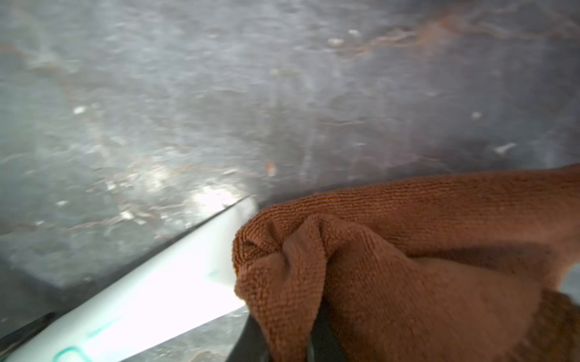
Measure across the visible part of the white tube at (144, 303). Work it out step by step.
Actual span ≈ 4.2 cm
Edges: (126, 275), (168, 339)
Apparent span = √((168 − 126)² + (339 − 275)²) = 77 px
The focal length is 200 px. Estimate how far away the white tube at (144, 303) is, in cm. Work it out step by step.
Depth = focal length × actual span / apparent span = 200 × 4.2 / 77 = 10.9 cm
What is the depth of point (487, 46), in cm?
7.7
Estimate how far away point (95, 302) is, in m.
0.109
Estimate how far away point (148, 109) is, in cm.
8.7
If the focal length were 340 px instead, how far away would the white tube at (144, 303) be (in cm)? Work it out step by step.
Depth = focal length × actual span / apparent span = 340 × 4.2 / 77 = 18.5 cm
